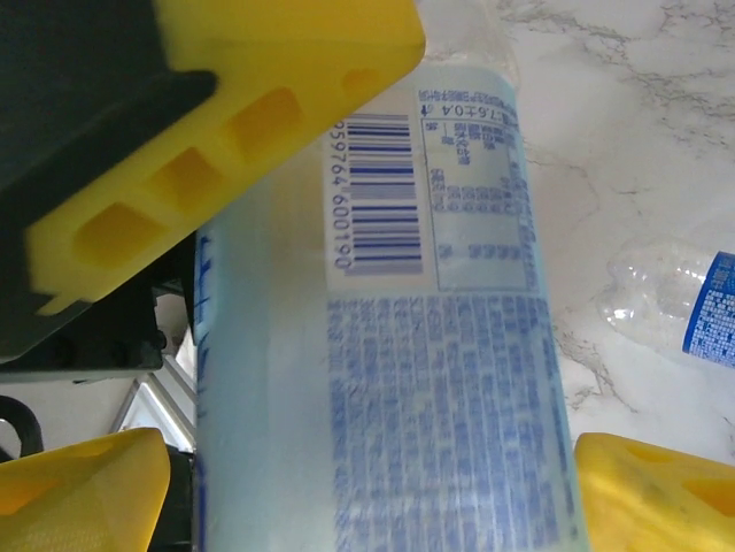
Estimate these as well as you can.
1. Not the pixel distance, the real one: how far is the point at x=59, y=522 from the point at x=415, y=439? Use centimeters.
5.0 cm
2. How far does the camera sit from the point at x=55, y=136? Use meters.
0.045 m
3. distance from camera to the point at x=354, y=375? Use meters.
0.066 m
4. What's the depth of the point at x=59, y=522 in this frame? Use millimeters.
61 mm
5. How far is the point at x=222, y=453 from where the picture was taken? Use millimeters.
66 mm
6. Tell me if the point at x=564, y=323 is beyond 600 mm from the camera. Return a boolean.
False
